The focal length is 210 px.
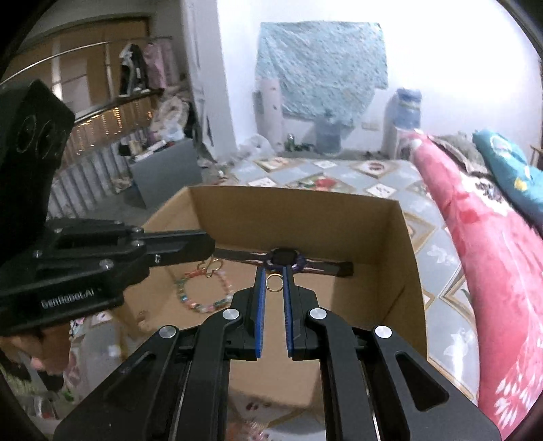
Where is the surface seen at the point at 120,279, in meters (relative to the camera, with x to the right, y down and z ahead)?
(-0.078, 0.028, 0.080)

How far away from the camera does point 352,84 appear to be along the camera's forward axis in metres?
1.620

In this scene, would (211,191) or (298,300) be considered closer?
(298,300)

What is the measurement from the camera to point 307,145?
7.046 feet

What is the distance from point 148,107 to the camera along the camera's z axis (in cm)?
202.9

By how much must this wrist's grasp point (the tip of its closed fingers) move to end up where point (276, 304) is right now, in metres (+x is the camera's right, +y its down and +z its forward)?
(-0.003, 0.065, 0.119)

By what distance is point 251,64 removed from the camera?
5.614 feet

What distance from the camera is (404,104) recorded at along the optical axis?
1.397 m

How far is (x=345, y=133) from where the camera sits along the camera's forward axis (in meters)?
1.961

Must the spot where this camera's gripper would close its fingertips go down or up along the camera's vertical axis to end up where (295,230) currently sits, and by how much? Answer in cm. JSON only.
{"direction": "up", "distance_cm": 2.6}

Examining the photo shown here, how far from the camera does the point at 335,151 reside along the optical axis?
204.1 cm

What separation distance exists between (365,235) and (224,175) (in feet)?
1.474

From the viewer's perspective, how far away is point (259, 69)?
5.873 feet

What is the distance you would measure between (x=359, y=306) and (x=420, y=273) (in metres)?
0.107

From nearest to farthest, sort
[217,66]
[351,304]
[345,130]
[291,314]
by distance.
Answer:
[291,314]
[351,304]
[217,66]
[345,130]

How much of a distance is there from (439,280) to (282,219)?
244 mm

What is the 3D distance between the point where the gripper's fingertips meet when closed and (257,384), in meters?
0.138

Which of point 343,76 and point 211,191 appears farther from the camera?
point 343,76

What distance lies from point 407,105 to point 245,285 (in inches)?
78.12

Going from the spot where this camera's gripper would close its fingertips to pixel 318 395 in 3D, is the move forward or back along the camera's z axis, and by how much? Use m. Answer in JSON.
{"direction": "forward", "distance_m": 0.024}

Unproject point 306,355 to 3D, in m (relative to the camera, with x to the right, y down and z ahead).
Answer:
(0.011, 0.049, 0.066)

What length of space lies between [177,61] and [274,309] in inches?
109.73

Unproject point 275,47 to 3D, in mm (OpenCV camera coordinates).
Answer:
(-22, -1819, 1597)

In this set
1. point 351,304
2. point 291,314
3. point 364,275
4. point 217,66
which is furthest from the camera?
point 217,66

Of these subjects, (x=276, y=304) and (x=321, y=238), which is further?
(x=321, y=238)

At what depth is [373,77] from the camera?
148.9 cm

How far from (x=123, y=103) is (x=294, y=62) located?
2036 mm
